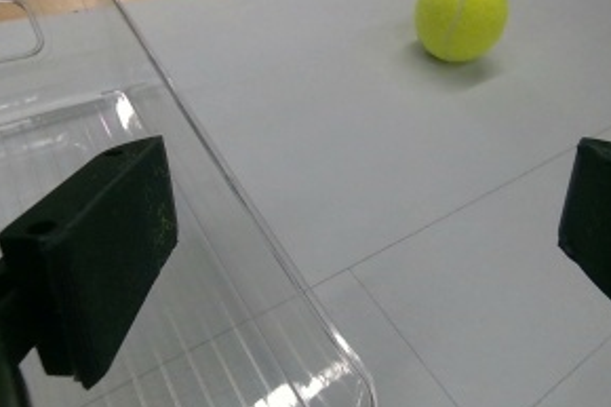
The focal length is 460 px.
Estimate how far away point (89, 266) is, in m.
0.07
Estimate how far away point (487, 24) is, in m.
0.31
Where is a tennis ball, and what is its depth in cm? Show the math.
Position in the image: (462, 3)
Opposite edges: (416, 12), (506, 12)
Size in the image = 506 - 416 = 90 px
Physical size ~ 6.1 cm
Distance from the camera = focal length * physical size / size in the image = 460 * 6.1 / 90 = 31.2 cm
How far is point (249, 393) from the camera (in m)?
0.17
